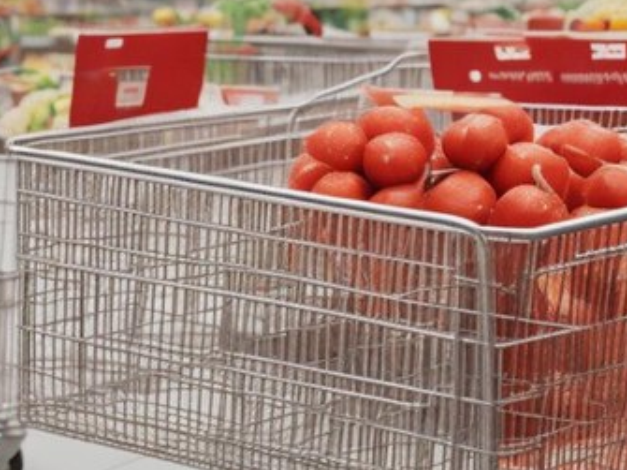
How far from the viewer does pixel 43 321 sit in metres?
2.58

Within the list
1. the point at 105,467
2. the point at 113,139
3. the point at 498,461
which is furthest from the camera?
the point at 105,467

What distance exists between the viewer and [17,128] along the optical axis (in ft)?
12.8

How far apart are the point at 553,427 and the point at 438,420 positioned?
0.52ft

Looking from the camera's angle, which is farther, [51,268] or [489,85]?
[489,85]

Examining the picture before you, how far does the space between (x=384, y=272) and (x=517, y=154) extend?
0.33m

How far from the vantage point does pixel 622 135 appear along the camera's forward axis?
103 inches

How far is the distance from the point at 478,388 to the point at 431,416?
10 centimetres

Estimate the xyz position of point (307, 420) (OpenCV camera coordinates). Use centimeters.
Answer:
(-1, 28, 234)

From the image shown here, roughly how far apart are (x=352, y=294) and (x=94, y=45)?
1.21 m

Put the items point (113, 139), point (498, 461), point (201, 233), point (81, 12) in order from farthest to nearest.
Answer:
point (81, 12), point (113, 139), point (201, 233), point (498, 461)

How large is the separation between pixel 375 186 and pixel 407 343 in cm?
34

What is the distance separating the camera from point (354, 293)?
2.18 metres

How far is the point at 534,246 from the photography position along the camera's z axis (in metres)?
2.06

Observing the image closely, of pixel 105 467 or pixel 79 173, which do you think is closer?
pixel 79 173

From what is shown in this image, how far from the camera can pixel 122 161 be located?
2506 mm

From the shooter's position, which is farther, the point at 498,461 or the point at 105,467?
the point at 105,467

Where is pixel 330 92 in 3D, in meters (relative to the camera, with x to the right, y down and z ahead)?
(0.04, -0.32, 3.49)

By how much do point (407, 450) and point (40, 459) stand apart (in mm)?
1681

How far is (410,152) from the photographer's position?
2385 millimetres

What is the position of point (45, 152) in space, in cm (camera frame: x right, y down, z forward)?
(-44, -13, 253)

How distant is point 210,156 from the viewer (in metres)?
2.86

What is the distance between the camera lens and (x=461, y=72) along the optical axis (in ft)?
10.4
